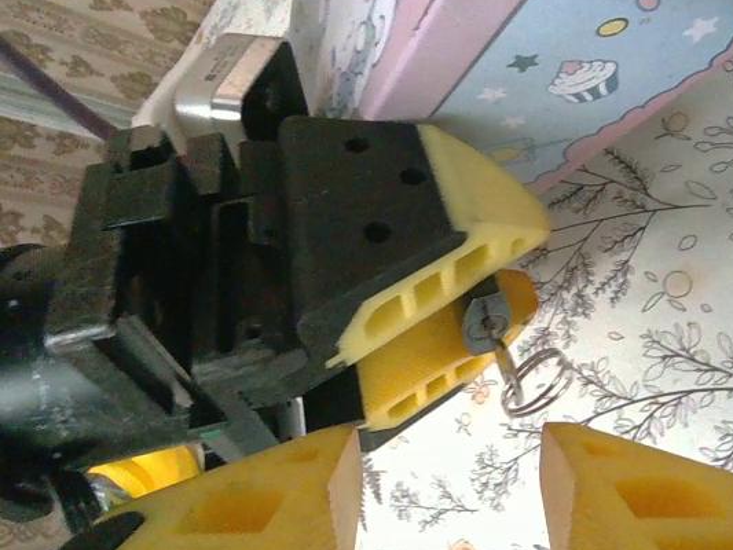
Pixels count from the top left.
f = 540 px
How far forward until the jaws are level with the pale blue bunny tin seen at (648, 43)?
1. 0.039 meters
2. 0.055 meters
2
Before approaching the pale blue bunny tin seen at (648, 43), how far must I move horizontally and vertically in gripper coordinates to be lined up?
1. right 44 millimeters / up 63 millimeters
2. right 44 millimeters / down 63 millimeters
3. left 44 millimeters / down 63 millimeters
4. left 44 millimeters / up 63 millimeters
1
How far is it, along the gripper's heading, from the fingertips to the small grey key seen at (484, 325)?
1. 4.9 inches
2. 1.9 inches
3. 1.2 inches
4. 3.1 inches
2
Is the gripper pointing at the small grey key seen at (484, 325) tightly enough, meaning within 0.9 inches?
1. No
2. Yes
2
